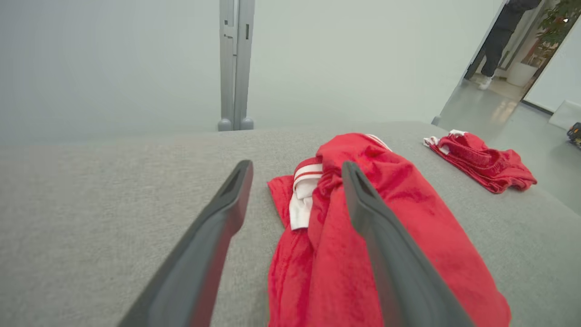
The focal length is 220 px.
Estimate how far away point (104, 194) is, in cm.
22.5
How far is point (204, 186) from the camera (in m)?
0.257
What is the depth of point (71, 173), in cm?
24.1
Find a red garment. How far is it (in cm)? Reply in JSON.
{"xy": [493, 166], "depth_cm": 36.6}
